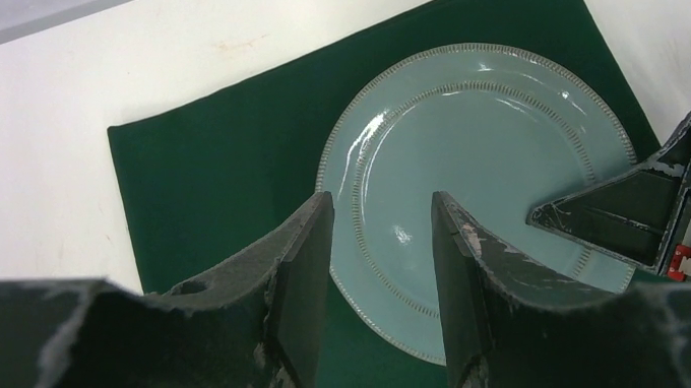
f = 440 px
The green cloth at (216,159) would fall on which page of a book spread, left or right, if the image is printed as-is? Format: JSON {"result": "left"}
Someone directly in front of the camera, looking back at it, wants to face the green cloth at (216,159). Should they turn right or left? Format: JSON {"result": "right"}
